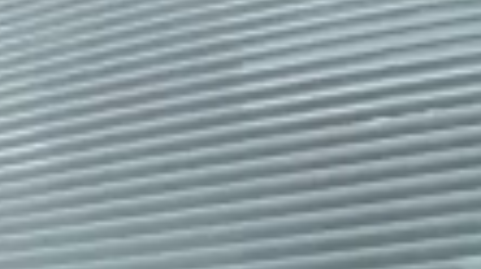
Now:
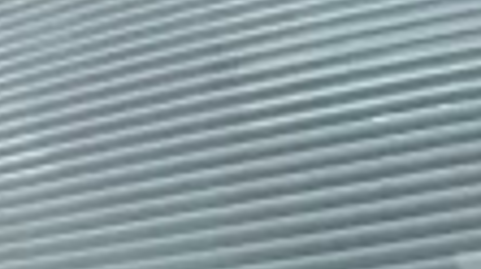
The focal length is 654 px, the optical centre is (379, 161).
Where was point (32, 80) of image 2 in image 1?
[32, 75]
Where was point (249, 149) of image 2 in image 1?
[243, 149]
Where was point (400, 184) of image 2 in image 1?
[391, 188]
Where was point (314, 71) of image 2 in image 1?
[309, 74]
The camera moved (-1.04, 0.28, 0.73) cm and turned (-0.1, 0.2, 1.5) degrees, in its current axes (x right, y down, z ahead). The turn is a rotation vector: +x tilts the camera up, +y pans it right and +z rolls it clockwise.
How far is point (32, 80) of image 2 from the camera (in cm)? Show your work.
Same point in image 1: (32, 75)
Lens distortion: too large to triangulate
Estimated depth ≈ 76.1 cm
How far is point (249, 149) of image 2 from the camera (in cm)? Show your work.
Same point in image 1: (243, 149)
Lens distortion: small
With the camera's turn undone = (243, 149) rotated by (0.1, -0.2, -1.5) degrees = (240, 151)
Disparity in x = 240 - 249 = -9 px, too small to triangulate
Estimated depth ≈ 69.7 cm
